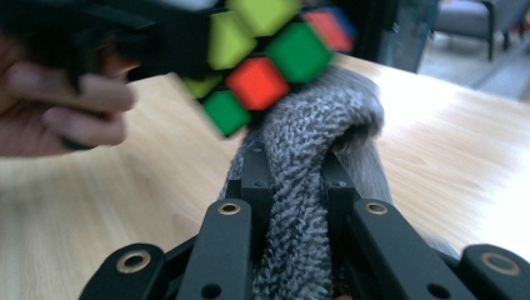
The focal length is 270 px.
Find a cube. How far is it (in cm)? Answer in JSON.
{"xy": [269, 50], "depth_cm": 9.0}
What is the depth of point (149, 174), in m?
0.263
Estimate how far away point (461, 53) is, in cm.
270.5
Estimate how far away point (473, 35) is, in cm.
241.6
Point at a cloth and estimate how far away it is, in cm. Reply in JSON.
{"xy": [306, 169], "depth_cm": 7.9}
